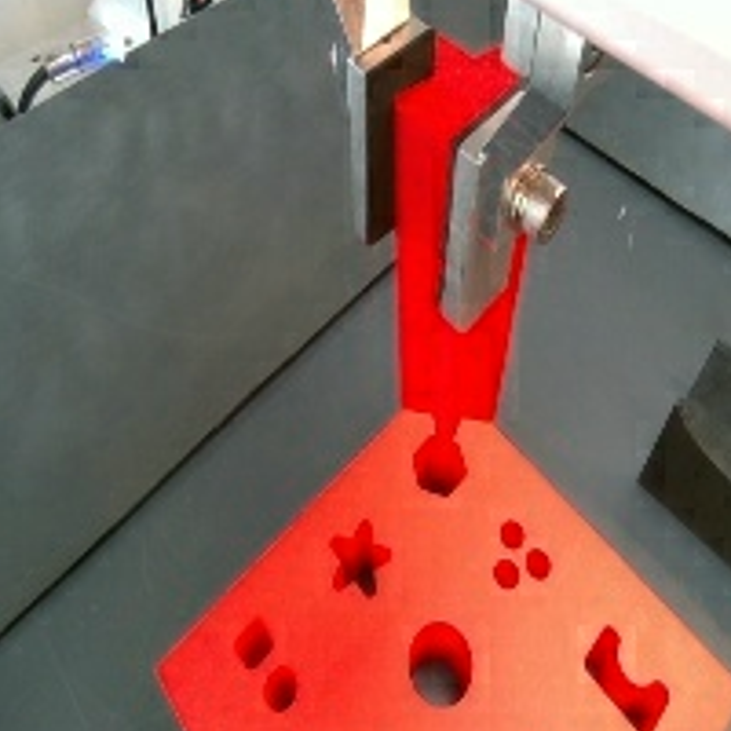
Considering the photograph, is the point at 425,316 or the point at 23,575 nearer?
the point at 425,316

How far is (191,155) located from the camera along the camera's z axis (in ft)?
1.409

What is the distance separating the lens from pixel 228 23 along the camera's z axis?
17.22 inches

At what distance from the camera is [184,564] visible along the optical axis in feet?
1.314

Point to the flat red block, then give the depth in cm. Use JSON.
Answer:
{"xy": [374, 681], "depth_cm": 31.0}

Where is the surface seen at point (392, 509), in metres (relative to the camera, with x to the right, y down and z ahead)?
(0.017, 0.068, 0.358)

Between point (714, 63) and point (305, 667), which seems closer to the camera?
point (714, 63)

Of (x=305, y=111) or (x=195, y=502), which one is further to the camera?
(x=305, y=111)

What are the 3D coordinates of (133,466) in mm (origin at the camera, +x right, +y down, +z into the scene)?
(-165, 54, 414)

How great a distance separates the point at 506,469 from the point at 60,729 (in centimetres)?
30.0

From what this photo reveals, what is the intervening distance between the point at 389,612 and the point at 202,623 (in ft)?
0.350

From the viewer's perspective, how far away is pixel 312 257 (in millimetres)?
483

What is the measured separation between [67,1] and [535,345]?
612mm

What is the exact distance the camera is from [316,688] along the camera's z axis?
310 millimetres

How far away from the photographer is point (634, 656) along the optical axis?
0.309 m

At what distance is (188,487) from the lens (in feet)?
1.408

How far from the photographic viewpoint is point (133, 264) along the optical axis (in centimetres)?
41.0

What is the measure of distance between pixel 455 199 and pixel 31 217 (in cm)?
34.3
